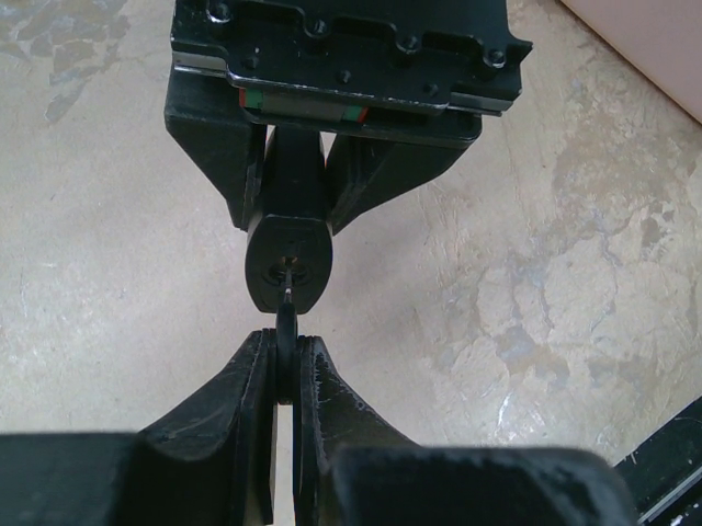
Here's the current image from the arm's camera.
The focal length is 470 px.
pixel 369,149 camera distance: 0.133 meters
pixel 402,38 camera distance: 0.102 meters
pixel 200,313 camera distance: 0.271 meters
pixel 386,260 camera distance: 0.296 meters
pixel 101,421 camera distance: 0.248 meters
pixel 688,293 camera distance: 0.320 meters
